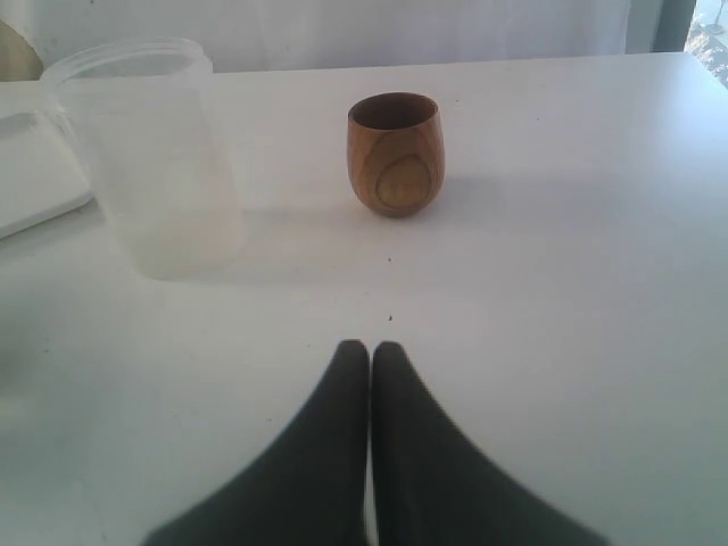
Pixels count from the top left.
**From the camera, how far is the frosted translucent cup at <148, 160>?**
~35.7 centimetres.

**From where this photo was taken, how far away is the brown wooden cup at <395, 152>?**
~41.9 centimetres.

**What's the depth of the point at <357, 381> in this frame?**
~10.0 centimetres.

